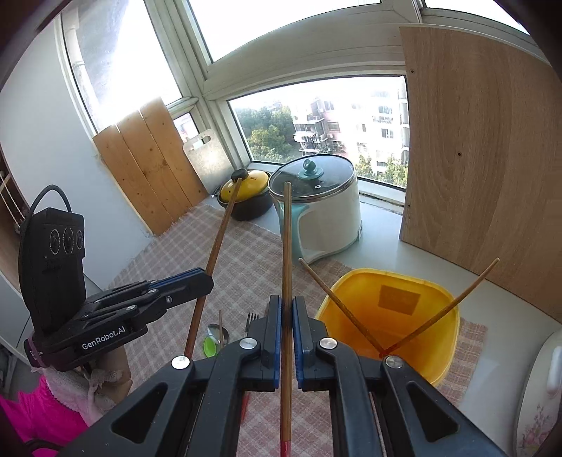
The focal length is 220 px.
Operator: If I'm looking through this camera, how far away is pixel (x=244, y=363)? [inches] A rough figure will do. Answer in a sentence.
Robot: Pixel (x=244, y=363) appears at a camera distance of 3 inches.
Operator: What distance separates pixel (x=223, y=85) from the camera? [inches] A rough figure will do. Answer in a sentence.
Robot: From where the picture was taken, pixel (x=223, y=85) is about 21 inches away.
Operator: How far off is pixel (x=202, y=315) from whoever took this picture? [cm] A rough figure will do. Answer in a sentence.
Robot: Pixel (x=202, y=315) lies at roughly 41 centimetres from the camera.
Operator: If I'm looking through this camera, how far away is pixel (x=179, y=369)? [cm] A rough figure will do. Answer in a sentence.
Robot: Pixel (x=179, y=369) is at a depth of 6 centimetres.
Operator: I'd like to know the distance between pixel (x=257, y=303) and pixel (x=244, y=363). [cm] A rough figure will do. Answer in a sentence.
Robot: As the crow flies, pixel (x=257, y=303) to pixel (x=244, y=363) is 34 centimetres.
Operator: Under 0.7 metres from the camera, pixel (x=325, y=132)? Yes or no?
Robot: Yes.
